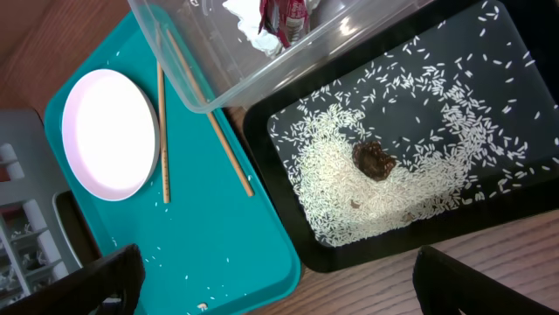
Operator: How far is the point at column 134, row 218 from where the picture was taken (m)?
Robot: 0.423 meters
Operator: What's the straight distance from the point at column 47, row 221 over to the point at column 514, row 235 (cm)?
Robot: 59.1 centimeters
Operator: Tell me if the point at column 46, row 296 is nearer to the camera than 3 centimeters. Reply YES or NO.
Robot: NO
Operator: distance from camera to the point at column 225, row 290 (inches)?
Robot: 14.8 inches
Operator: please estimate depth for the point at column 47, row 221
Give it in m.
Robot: 0.425 meters
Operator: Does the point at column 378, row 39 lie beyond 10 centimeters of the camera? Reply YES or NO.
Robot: YES
